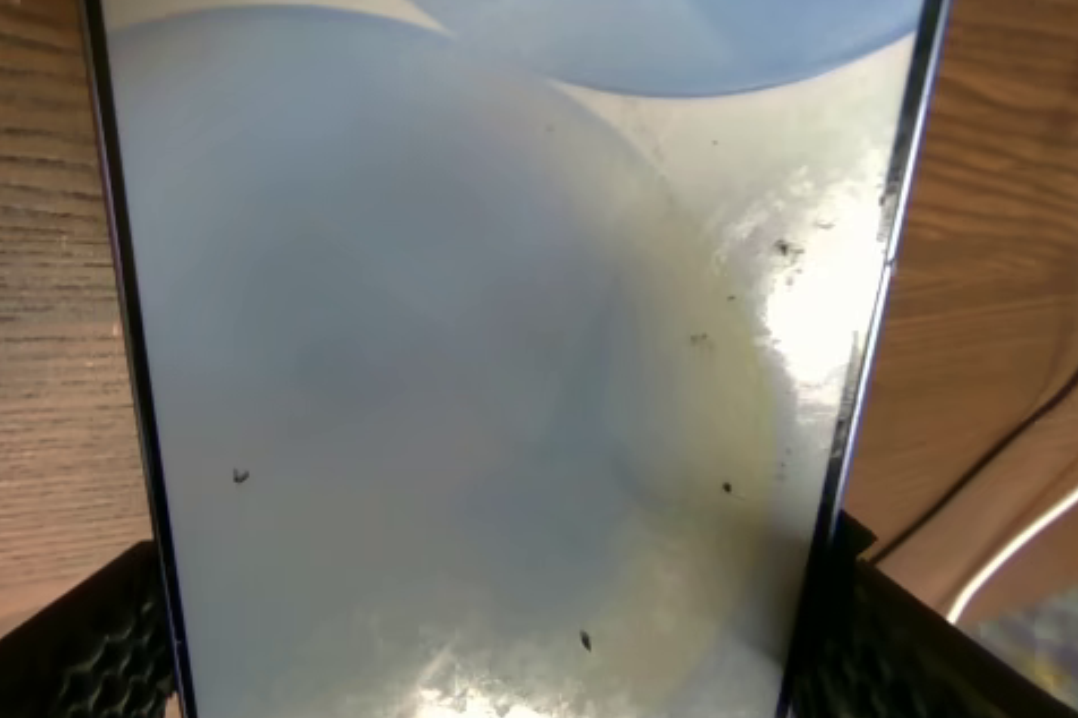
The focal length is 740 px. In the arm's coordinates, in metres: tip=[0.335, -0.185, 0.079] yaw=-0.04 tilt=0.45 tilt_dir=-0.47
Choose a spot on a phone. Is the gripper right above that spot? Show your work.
Phone: at (512, 141)
Spot straight below the gripper: (449, 584)
Gap right in the image ≈ 0.007 m
Gap up in the image ≈ 0.058 m
Image right, in the arm's axes = (cos(yaw), sin(yaw)) = (cos(-0.04), sin(-0.04)) = (0.999, -0.040)
Image up, in the arm's axes = (-sin(yaw), cos(yaw)) = (0.040, 0.999)
Move = gap right × image right + gap up × image up = 0.007 × (0.999, -0.040) + 0.058 × (0.040, 0.999) = (0.009, 0.058) m
Target = tip + move = (0.335, -0.185) + (0.009, 0.058) = (0.344, -0.127) m
Length of the move = √(0.009² + 0.058²) = 0.059 m
Lined up (within 0.02 m)? 0.059 ≥ 0.02, so no
